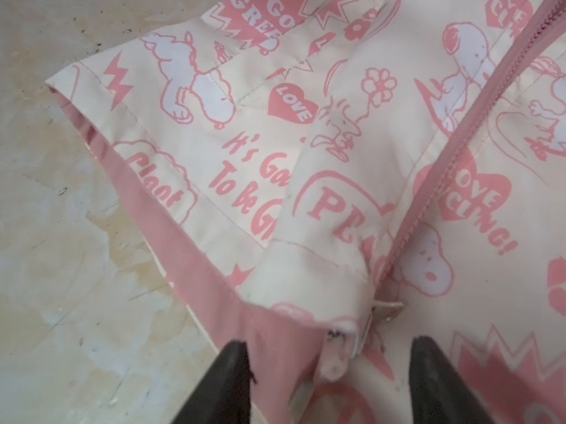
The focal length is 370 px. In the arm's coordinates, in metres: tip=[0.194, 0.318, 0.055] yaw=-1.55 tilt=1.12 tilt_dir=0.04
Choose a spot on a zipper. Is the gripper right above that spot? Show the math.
Zipper: pixel (554, 19)
Spot straight below the gripper: (330, 395)
Error right in the picture ≈ 0.124 m
Error up in the picture ≈ 0.164 m
Picture right, in the arm's axes = (cos(yaw), sin(yaw)) = (cos(-1.55), sin(-1.55)) = (0.021, -1.000)
Picture up, in the arm's axes = (-sin(yaw), cos(yaw)) = (1.000, 0.021)
Move = error right × picture right + error up × picture up = 0.124 × (0.021, -1.000) + 0.164 × (1.000, 0.021) = (0.167, -0.121) m
Goal = tip + move = (0.194, 0.318) + (0.167, -0.121) = (0.361, 0.197) m
Distance to move = √(0.167² + (-0.121)²) = 0.206 m
Lined up (within 0.02 m)? 0.206 ≥ 0.02, so no
